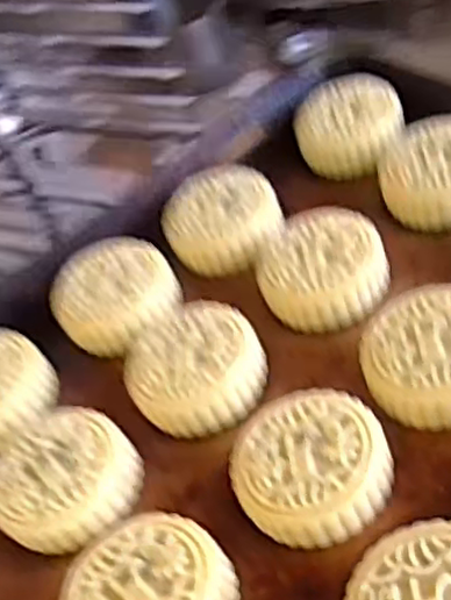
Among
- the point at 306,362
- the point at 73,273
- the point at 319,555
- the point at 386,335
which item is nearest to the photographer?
the point at 319,555

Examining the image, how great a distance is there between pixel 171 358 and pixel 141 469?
0.060 m

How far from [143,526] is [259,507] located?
0.053 metres

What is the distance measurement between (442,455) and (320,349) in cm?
10.3

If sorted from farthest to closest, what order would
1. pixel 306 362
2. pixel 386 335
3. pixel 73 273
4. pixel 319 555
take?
pixel 73 273
pixel 306 362
pixel 386 335
pixel 319 555

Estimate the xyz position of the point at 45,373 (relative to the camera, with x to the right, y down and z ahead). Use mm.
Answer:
(-102, 45, 455)

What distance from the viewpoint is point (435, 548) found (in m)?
0.275

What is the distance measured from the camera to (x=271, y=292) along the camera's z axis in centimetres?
42.7

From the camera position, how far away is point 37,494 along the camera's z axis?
0.372m

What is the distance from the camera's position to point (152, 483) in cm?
38.8

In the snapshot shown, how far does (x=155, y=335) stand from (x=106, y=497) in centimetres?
9.5

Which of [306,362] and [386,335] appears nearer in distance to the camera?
[386,335]

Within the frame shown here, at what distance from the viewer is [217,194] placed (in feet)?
1.621

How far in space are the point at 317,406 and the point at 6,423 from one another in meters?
0.181

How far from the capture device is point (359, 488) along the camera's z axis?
1.026 ft

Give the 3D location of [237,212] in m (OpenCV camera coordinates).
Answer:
(0.009, -0.052, 0.481)

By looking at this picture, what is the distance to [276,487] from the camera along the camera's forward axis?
32.5 centimetres

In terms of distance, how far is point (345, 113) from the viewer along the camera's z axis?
51.4cm

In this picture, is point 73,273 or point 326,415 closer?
point 326,415

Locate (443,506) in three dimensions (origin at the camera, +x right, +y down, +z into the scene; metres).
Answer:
(0.097, 0.092, 0.317)

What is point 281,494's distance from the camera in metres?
0.321

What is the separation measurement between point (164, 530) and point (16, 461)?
0.334ft
